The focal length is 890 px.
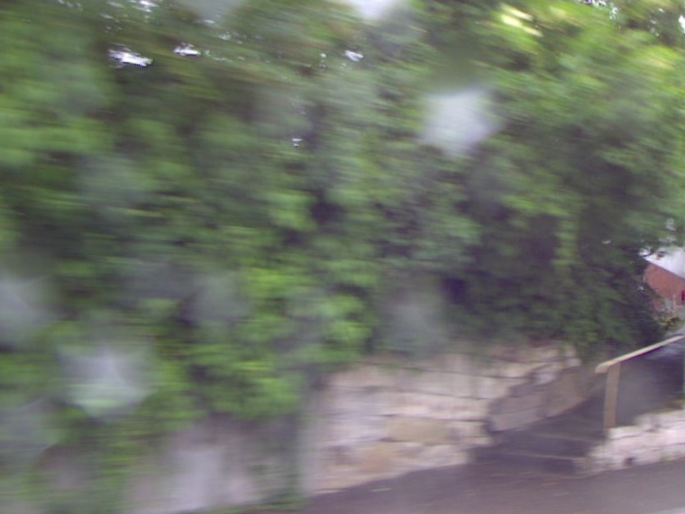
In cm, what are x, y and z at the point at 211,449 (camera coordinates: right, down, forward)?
(-106, 150, 714)

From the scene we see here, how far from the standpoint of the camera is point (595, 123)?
300 inches

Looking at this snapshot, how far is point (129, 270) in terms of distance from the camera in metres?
6.62

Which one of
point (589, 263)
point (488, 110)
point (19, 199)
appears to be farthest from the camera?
point (589, 263)

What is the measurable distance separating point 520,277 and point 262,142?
3753mm

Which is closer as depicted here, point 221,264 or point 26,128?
point 26,128

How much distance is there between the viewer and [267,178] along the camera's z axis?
685 cm

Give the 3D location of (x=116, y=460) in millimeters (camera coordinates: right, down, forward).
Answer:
(-1662, 1443, 6544)

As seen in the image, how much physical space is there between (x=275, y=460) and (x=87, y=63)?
3.43 m

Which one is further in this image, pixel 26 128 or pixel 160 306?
pixel 160 306

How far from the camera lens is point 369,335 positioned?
8053mm

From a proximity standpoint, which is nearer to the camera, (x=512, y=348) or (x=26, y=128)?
(x=26, y=128)

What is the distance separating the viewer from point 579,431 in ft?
30.2

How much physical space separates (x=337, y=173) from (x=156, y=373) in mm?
1994

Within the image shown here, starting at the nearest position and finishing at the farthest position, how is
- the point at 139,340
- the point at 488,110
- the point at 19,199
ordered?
the point at 19,199 → the point at 139,340 → the point at 488,110

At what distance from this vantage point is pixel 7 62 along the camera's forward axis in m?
5.31

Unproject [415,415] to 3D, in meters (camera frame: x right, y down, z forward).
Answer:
(0.73, 1.53, 8.78)

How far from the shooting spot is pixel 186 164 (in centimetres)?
640

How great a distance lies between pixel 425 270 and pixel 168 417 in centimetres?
286

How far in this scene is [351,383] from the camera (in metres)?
7.99

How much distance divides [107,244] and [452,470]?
4215 mm

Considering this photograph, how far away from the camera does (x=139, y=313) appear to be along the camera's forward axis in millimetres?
6530

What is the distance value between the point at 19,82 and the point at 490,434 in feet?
20.1
